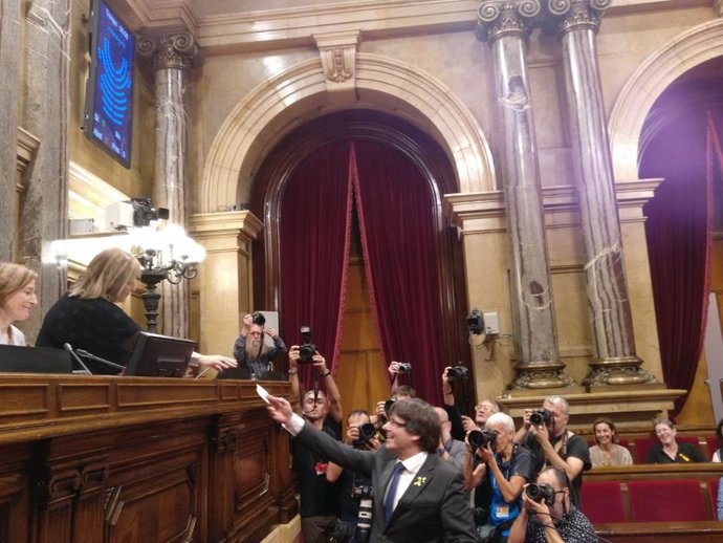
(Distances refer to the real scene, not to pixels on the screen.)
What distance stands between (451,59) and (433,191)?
62.3 inches

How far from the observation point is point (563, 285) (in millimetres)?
6598

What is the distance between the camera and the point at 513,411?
5930 millimetres

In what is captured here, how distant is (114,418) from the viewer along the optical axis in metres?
1.85

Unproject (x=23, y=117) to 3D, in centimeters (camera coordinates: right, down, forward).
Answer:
(-241, -110, 460)

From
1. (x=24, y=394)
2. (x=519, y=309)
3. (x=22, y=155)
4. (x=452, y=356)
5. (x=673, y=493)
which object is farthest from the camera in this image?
(x=452, y=356)

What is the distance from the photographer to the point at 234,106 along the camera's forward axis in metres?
7.39

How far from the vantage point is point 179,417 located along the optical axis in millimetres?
2357

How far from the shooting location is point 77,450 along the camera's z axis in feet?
5.75

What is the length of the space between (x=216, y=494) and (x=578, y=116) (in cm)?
529

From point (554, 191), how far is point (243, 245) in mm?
3465

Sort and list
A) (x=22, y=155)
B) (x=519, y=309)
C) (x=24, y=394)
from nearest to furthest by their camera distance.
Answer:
(x=24, y=394) < (x=22, y=155) < (x=519, y=309)

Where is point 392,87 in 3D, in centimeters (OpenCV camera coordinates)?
(35, -208, 727)

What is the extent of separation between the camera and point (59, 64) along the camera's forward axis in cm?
486

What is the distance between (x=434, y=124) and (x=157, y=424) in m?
5.58

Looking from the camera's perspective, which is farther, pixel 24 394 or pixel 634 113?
pixel 634 113

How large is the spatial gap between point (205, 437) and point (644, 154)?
718cm

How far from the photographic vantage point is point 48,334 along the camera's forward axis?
2.44m

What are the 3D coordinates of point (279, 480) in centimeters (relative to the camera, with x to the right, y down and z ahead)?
(-51, 130, 401)

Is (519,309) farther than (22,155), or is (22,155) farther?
(519,309)

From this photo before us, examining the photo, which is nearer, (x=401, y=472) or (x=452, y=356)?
(x=401, y=472)

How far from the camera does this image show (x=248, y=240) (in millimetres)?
7555

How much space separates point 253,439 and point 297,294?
4.40 m
